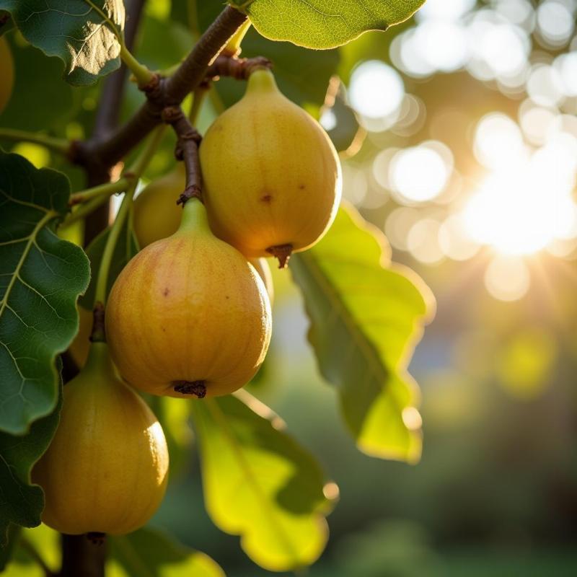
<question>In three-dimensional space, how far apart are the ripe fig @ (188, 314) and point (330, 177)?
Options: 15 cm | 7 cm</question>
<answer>7 cm</answer>
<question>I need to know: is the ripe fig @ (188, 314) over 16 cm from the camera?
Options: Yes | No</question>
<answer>Yes</answer>
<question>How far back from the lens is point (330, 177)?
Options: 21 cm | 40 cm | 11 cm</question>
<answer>40 cm</answer>
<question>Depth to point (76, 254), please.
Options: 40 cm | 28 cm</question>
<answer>40 cm</answer>
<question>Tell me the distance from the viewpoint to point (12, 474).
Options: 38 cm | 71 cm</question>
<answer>38 cm</answer>
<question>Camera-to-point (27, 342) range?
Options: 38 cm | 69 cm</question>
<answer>38 cm</answer>
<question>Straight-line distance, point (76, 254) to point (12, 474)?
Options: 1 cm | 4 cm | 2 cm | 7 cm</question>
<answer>7 cm</answer>
